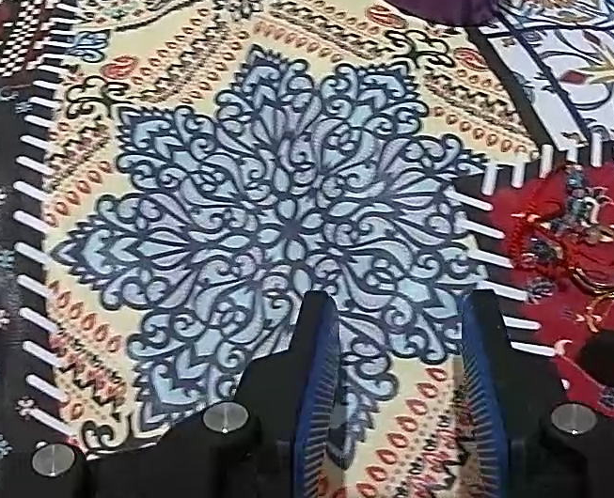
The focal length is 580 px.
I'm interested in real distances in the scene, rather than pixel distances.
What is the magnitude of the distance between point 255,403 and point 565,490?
49 mm

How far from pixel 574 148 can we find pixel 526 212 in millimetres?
33

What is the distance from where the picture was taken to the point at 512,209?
0.555 feet

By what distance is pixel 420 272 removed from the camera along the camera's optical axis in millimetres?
162

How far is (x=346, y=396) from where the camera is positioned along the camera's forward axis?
0.15m

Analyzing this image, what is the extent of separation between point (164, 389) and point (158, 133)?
8.6 cm

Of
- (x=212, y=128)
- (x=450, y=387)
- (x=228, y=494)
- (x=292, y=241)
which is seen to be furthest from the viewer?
(x=212, y=128)

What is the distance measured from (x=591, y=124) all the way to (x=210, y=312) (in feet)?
0.47

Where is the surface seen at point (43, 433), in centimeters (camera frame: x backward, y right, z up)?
(-15.3, -7.9, -5.6)

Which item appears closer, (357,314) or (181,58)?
(357,314)

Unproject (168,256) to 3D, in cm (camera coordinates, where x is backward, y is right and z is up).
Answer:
(-17.4, -4.2, -0.3)

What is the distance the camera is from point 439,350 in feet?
0.50

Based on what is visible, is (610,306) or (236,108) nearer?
(610,306)

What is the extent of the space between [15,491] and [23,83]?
6.85 inches

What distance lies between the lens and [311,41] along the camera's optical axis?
201 millimetres

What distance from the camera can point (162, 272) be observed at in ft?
0.56

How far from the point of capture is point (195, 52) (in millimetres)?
213

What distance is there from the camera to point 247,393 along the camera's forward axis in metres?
0.09

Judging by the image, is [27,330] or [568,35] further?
[568,35]

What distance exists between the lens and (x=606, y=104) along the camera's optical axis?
18.6 cm

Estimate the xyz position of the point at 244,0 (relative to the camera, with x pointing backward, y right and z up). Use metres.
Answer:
(-0.216, -0.028, 0.098)

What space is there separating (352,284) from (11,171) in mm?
117

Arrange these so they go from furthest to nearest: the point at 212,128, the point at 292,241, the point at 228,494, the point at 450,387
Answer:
the point at 212,128 → the point at 292,241 → the point at 450,387 → the point at 228,494
